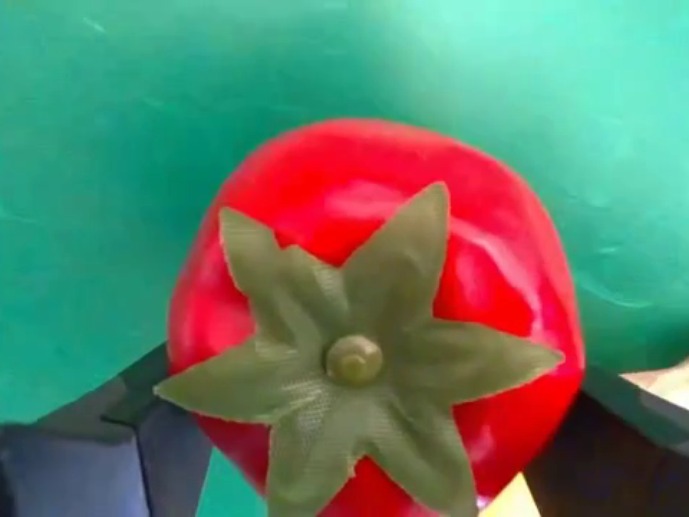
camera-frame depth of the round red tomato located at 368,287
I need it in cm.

6.4 cm

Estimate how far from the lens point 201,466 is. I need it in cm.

8.0 cm

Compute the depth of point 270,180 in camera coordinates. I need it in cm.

7.1 cm

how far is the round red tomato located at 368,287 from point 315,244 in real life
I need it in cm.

1.0 cm

